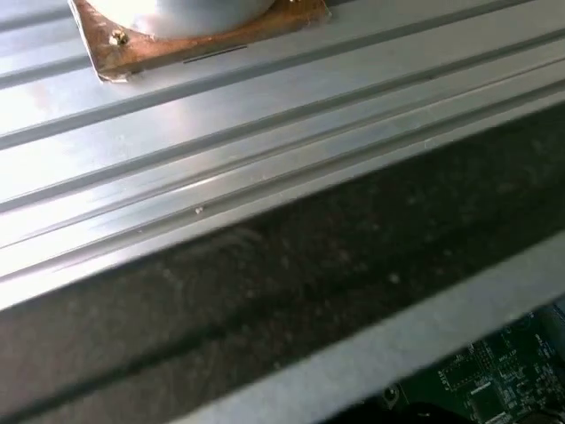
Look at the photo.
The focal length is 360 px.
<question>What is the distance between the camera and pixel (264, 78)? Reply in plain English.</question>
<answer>Pixel (264, 78) is at a depth of 23.7cm.</answer>
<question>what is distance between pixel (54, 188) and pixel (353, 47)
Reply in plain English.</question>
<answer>Between pixel (54, 188) and pixel (353, 47), the distance is 21.5cm.</answer>
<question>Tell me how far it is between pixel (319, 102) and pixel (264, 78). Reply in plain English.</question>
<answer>The Euclidean distance from pixel (319, 102) to pixel (264, 78) measures 4.0cm.</answer>
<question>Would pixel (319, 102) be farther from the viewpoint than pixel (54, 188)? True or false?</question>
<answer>True</answer>
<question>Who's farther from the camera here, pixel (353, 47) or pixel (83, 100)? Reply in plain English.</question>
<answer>Of pixel (353, 47) and pixel (83, 100), the more distant from the viewpoint is pixel (353, 47).</answer>
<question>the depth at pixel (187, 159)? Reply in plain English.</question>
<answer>Looking through the camera, pixel (187, 159) is about 21.7cm away.</answer>
